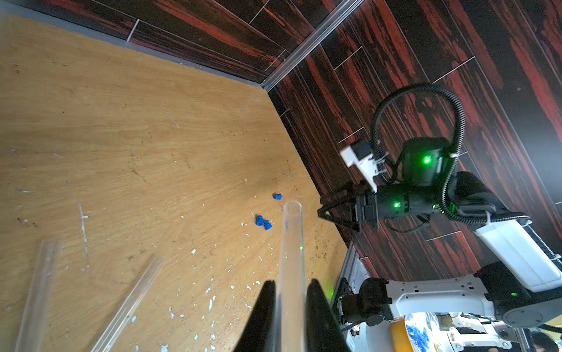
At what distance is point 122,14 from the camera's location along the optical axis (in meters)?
0.347

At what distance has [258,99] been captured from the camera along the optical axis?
2.423ft

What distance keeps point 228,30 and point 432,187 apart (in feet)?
1.816

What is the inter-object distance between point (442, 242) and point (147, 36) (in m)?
1.006

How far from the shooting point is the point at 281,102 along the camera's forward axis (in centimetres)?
83.3

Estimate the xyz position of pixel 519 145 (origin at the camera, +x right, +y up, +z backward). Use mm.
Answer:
(654, 87, -555)

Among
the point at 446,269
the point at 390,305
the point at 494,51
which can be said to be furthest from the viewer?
the point at 446,269

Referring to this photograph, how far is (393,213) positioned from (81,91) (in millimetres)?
514

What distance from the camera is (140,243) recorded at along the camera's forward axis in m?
0.271

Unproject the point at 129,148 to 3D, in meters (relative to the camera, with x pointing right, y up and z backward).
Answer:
(-0.250, 0.044, -0.310)

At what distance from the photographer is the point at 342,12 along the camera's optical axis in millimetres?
650

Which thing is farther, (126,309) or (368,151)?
(368,151)

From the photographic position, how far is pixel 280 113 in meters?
0.845

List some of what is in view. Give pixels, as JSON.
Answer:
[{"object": "clear test tube", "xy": [291, 244]}]

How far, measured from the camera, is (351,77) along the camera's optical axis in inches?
27.54

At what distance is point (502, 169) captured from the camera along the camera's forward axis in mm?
582

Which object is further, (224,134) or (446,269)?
(446,269)

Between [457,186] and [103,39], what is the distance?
65.4 cm
